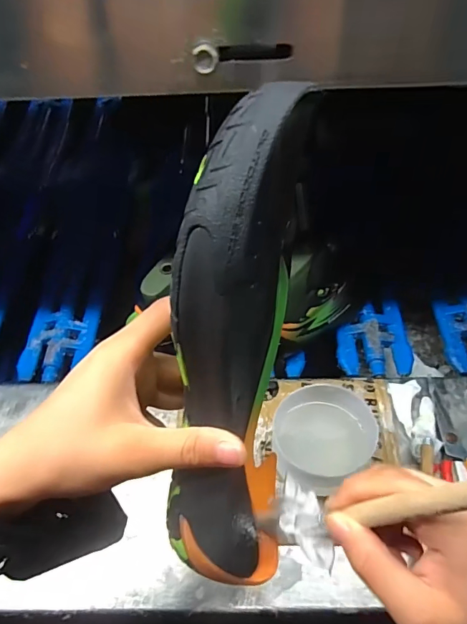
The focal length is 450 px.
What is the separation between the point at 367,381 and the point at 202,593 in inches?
11.07

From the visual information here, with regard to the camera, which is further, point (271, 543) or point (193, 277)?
point (271, 543)

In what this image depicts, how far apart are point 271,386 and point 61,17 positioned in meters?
0.530

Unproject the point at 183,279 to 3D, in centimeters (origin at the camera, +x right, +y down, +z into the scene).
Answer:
(-1.9, -1.2, 17.0)

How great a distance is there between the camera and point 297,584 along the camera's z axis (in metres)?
0.386

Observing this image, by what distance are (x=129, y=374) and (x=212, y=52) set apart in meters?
0.205

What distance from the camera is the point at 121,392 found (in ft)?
0.665

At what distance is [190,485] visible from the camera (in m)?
0.209

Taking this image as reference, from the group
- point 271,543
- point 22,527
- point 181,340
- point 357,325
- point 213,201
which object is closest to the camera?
point 213,201

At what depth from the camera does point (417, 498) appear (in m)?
0.178

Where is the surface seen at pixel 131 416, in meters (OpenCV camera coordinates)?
(-0.047, 0.049, 0.202)

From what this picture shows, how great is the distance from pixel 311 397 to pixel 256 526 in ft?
0.620

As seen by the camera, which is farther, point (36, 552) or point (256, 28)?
point (256, 28)

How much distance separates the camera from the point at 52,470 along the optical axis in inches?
7.35

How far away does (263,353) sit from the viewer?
264mm

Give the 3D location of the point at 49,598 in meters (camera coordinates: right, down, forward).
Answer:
(-0.201, 0.311, 0.454)

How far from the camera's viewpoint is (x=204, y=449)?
0.636 feet

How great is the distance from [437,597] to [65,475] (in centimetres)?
16.8

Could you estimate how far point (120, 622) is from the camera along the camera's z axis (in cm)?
46.5

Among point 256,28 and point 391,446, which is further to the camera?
point 256,28

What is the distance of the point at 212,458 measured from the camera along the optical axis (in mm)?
194

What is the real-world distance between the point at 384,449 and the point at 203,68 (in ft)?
1.244

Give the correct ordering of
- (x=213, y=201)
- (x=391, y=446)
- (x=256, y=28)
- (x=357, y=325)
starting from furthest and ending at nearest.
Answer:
(x=357, y=325) > (x=256, y=28) > (x=391, y=446) > (x=213, y=201)
